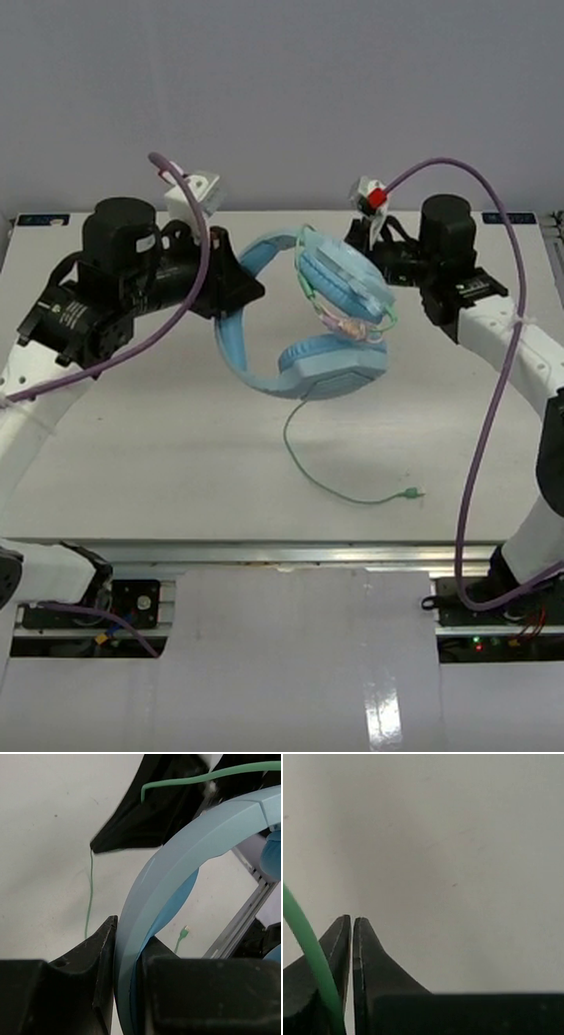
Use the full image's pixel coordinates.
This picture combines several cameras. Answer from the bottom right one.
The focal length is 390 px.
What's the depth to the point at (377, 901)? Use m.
~0.451 meters.
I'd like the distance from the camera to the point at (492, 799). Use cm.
~52.0 centimeters.
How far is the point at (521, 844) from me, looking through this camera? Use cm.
~48.0 centimeters.
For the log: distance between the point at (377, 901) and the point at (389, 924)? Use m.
~0.034 meters.
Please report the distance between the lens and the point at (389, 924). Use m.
~0.436 meters.
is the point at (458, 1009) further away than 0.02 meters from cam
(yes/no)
Yes.
